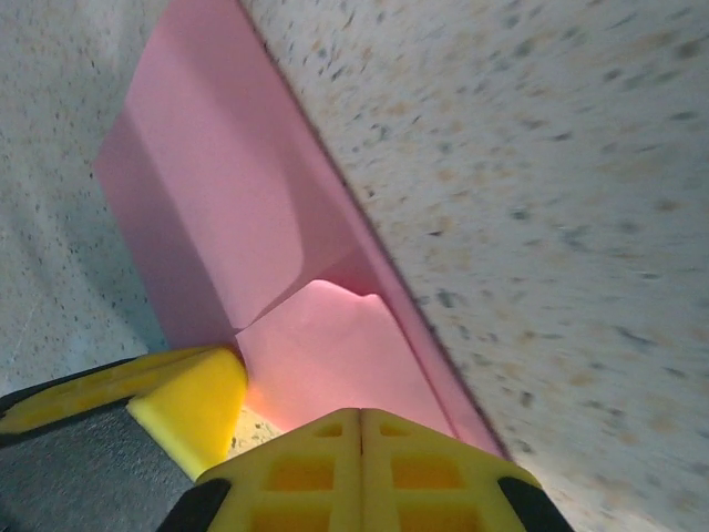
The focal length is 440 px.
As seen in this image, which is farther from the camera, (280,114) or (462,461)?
(280,114)

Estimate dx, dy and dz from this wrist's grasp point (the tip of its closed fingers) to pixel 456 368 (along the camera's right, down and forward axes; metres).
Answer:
(0.024, -0.010, 0.014)

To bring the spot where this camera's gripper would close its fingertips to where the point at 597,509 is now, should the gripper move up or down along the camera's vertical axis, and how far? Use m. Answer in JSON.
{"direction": "down", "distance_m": 0.017}

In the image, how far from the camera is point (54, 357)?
8.72 inches

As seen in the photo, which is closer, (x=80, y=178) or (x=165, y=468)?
(x=165, y=468)

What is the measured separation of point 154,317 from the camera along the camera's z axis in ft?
0.56

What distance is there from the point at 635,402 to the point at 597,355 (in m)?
0.01

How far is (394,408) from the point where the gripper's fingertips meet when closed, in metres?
0.03

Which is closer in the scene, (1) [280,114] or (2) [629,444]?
(2) [629,444]

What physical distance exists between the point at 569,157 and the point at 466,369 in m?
0.05

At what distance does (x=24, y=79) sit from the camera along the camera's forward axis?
211 mm

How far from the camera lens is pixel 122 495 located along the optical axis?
105mm

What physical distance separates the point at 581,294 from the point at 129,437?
4.36 inches

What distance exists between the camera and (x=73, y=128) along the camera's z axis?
0.19 meters

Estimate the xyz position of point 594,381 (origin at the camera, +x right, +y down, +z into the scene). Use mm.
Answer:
(51, 24, 91)

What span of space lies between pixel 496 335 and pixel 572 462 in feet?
0.10

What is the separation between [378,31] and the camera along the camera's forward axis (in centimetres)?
11.0

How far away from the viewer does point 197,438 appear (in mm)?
117

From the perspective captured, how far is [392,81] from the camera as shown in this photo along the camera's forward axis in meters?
0.11

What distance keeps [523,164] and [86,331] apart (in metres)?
0.20

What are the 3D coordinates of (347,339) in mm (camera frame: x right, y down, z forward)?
(-3, 20, 124)

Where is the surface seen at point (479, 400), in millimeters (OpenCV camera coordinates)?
(30, 32, 105)

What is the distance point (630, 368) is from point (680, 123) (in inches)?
1.90

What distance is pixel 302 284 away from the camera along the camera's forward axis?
0.13m

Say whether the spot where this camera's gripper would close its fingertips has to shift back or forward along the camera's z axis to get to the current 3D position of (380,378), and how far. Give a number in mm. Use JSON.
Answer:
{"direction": "forward", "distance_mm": 26}

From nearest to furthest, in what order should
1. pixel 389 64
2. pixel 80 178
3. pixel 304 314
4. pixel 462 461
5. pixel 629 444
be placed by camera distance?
pixel 462 461 < pixel 629 444 < pixel 389 64 < pixel 304 314 < pixel 80 178

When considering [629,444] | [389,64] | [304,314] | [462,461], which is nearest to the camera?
[462,461]
